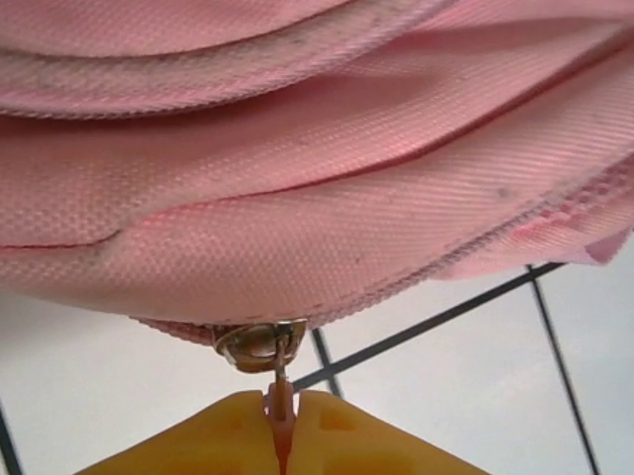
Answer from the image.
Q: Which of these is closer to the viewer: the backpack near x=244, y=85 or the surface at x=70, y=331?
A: the backpack near x=244, y=85
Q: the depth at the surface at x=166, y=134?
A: 72 mm
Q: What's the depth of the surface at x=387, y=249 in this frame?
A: 80 mm
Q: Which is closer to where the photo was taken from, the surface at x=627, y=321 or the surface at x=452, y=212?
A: the surface at x=452, y=212
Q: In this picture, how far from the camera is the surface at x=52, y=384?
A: 159 mm
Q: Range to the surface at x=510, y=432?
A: 230 mm
